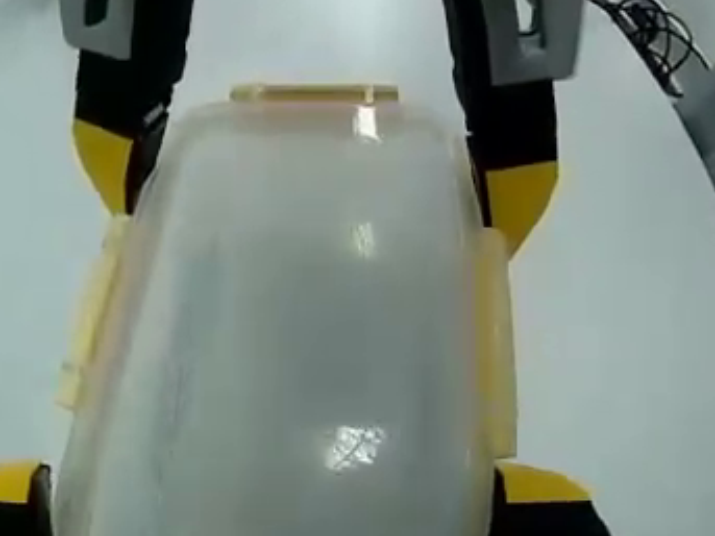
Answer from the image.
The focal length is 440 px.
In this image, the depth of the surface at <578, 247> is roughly 204 mm.
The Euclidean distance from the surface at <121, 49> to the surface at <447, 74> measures 224 mm.
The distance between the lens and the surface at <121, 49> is 92 mm.
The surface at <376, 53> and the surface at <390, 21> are 47 mm apart.
